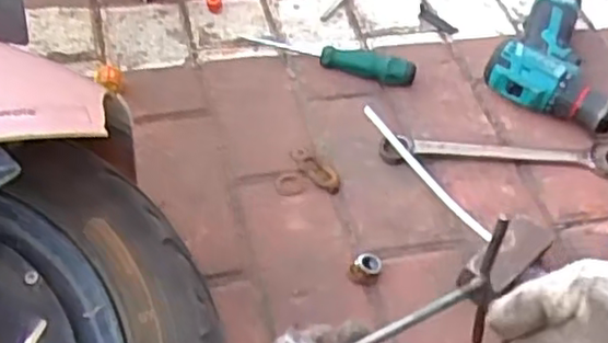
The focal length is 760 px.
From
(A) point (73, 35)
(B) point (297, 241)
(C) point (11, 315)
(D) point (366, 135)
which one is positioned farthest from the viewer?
(A) point (73, 35)

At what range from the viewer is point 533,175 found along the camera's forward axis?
0.766 meters

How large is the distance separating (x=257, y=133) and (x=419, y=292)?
0.748ft

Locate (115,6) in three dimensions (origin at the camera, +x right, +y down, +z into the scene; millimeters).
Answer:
(-225, -197, 898)

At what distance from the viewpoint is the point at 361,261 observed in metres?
0.667

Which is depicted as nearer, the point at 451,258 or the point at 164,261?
the point at 164,261

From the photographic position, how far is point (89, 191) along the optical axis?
1.515 ft

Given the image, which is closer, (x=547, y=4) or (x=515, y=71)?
(x=515, y=71)

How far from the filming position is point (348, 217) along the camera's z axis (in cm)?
71.7

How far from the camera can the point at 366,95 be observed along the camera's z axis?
0.823 m

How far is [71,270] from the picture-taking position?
1.464 ft

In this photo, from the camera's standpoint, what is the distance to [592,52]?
0.890 m

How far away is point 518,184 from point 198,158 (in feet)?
1.046

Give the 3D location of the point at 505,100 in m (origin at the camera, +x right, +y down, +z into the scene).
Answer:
(0.217, -0.077, 0.819)

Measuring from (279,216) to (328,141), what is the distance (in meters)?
0.107

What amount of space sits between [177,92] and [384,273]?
11.76 inches

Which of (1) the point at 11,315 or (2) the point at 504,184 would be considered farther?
(2) the point at 504,184

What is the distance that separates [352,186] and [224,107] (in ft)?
0.539

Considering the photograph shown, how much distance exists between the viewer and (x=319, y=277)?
0.666 meters

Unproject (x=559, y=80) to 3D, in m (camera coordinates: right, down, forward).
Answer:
(0.264, -0.094, 0.788)

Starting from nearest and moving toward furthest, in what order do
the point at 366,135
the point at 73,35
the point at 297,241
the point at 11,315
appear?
the point at 11,315
the point at 297,241
the point at 366,135
the point at 73,35

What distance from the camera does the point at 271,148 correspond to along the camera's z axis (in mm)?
757

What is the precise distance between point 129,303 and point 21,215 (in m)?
0.087
